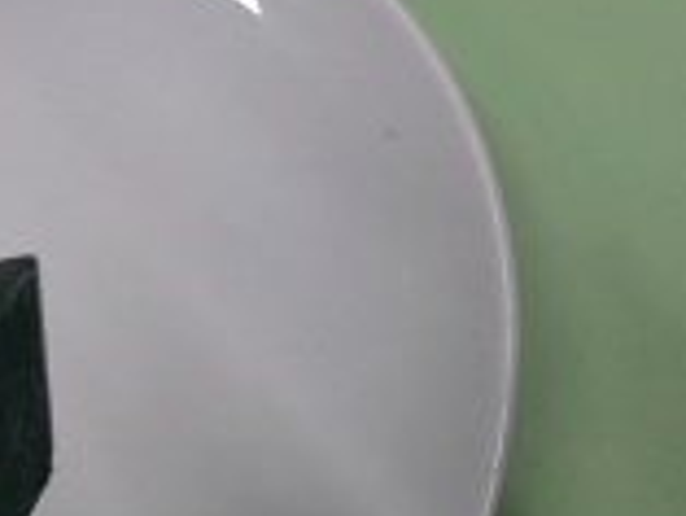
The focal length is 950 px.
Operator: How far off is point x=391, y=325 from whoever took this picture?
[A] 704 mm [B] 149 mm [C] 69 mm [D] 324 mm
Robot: [B] 149 mm
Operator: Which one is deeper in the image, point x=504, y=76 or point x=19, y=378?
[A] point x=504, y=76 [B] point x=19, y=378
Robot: [A] point x=504, y=76
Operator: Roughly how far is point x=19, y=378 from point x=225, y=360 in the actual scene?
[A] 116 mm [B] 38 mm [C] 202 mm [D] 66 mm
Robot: [D] 66 mm
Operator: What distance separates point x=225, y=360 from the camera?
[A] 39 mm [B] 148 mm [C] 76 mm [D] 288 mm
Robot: [B] 148 mm
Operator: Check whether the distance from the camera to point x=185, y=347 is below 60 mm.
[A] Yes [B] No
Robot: [B] No
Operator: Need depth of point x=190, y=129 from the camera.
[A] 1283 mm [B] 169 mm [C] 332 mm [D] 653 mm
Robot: [B] 169 mm
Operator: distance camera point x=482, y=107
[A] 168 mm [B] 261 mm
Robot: [A] 168 mm
